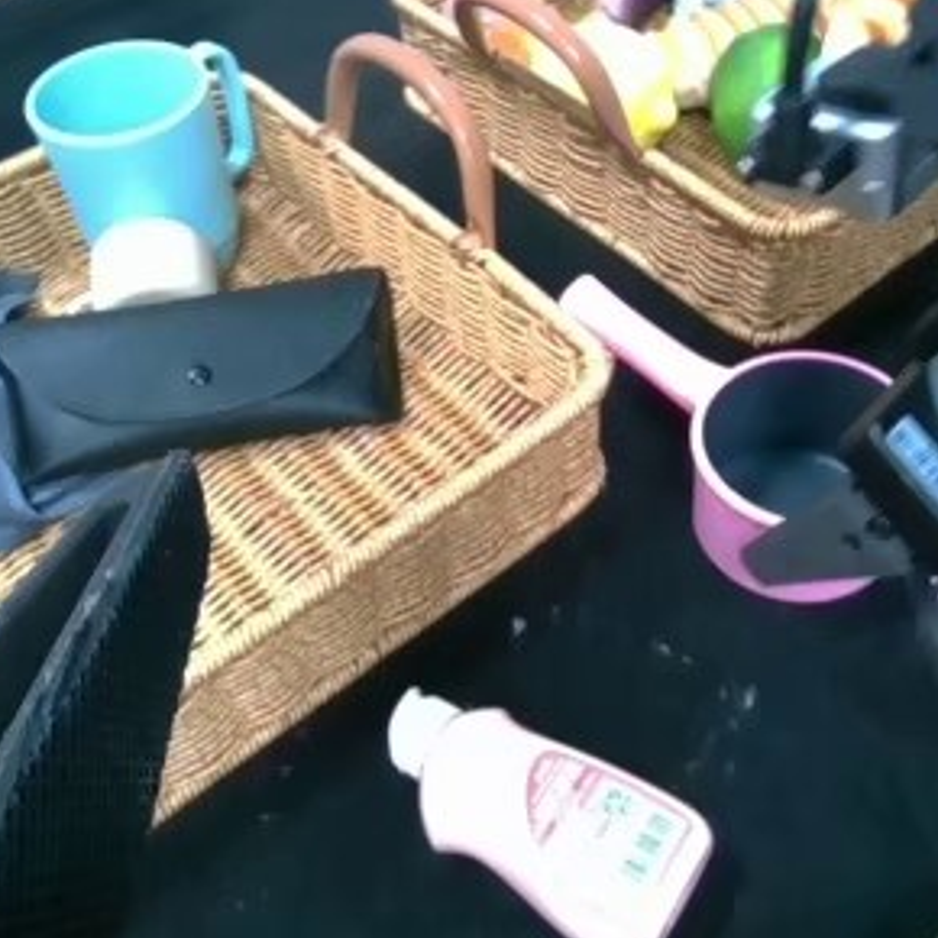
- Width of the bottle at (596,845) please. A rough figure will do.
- Approximately 5 centimetres.
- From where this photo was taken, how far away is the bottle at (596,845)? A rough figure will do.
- Approximately 32 centimetres.
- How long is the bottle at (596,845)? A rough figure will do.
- Approximately 11 centimetres.
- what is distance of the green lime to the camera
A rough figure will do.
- Approximately 51 centimetres.
